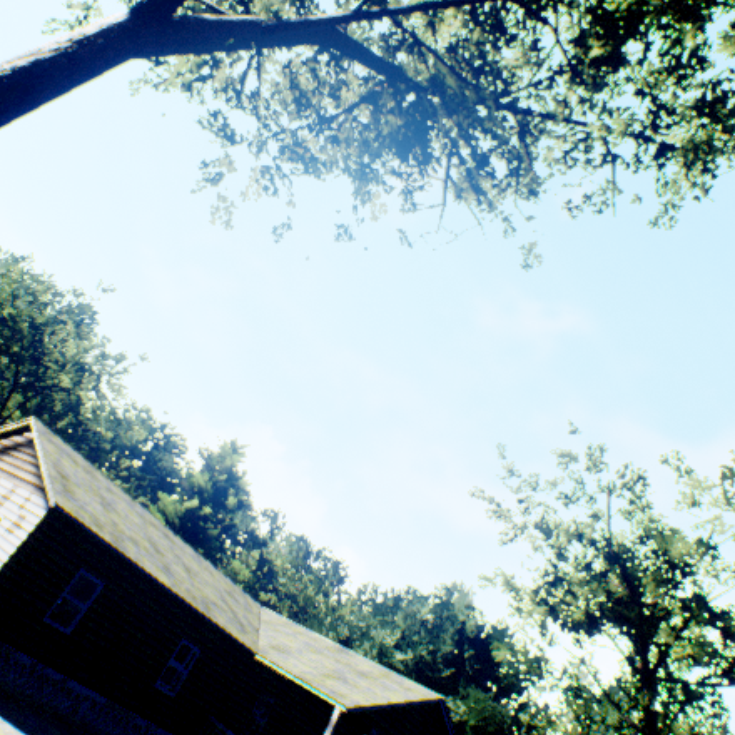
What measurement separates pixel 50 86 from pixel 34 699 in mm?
17366

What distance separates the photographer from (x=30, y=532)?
15033mm

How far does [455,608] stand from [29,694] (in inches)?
2284

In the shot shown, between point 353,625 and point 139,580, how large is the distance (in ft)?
181

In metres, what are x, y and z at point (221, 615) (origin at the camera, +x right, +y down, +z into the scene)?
(-5.47, 8.93, 19.99)

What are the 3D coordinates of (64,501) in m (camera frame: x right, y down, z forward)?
(-8.71, 3.78, 14.86)

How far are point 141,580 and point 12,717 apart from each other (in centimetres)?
473

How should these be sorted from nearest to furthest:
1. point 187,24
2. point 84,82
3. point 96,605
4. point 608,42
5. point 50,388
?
point 84,82
point 187,24
point 608,42
point 96,605
point 50,388

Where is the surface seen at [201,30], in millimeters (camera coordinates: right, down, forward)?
(-2264, -4566, 6647)

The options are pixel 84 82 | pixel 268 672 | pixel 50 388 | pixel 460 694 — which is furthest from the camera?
pixel 460 694

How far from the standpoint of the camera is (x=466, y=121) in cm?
1172

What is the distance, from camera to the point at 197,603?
60.7 feet

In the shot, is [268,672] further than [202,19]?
Yes

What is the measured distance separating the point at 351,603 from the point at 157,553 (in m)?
65.3

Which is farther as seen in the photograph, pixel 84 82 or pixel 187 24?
pixel 187 24

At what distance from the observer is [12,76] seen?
15.8 ft

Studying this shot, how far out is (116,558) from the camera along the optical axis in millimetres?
17115

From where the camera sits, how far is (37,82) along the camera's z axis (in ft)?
16.4

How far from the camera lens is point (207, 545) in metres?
62.6

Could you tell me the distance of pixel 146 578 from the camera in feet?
59.0

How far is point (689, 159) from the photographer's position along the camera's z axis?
13.5 m

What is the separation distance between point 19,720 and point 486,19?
19.9 m

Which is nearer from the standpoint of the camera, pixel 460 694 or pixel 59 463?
pixel 59 463
